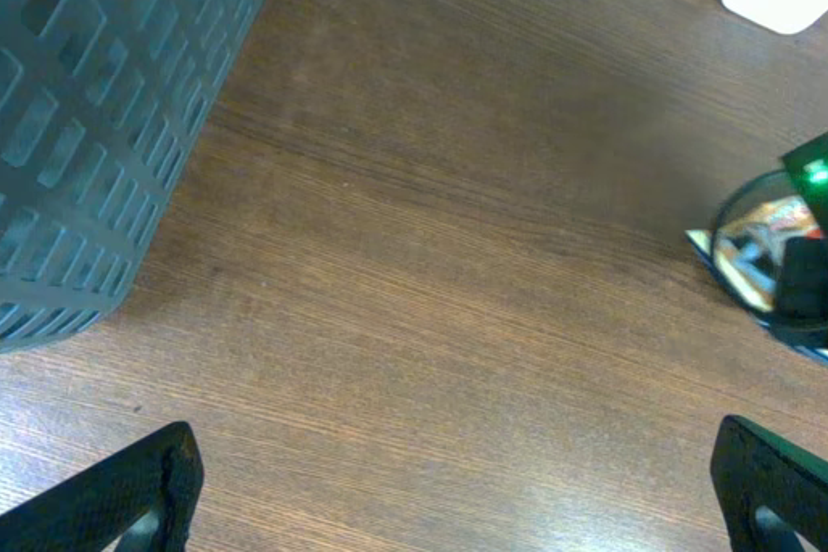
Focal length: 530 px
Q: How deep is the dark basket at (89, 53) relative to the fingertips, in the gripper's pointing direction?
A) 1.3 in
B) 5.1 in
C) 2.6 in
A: B) 5.1 in
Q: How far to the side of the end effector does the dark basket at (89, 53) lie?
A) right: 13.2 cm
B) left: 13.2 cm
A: B) left: 13.2 cm
